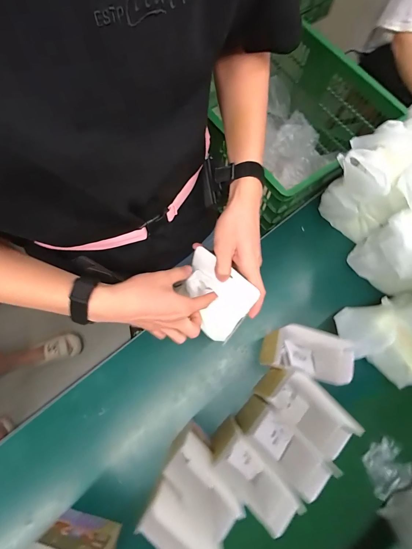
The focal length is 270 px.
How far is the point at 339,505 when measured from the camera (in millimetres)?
591

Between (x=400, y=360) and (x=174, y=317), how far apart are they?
18.62 inches

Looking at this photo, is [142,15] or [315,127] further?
[315,127]

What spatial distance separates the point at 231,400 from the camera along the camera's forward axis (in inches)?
24.55

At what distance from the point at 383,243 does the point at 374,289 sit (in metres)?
0.156

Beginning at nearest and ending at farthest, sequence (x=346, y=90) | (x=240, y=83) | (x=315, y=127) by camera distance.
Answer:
(x=240, y=83) → (x=346, y=90) → (x=315, y=127)

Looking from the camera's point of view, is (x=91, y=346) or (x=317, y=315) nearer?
(x=317, y=315)

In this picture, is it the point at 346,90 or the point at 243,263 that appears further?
the point at 346,90

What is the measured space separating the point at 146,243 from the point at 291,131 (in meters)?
0.856

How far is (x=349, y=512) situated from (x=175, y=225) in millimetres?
694

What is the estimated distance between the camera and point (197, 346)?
2.213 ft

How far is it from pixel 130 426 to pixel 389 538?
560mm

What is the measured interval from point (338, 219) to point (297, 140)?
0.481 metres

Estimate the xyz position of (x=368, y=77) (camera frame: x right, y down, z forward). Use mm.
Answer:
(477, -575, 801)

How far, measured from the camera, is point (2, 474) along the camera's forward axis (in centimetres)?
62.0

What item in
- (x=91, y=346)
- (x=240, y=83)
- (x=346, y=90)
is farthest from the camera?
(x=91, y=346)

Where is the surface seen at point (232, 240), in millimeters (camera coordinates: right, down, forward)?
(37, -45, 371)

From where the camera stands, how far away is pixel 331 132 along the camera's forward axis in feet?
3.356

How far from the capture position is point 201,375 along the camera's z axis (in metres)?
0.646

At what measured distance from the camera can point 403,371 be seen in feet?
1.780

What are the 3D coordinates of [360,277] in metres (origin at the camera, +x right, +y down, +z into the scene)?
(0.390, 0.007, 0.691)

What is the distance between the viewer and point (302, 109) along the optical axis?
1.008 meters

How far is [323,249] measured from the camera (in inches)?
28.87
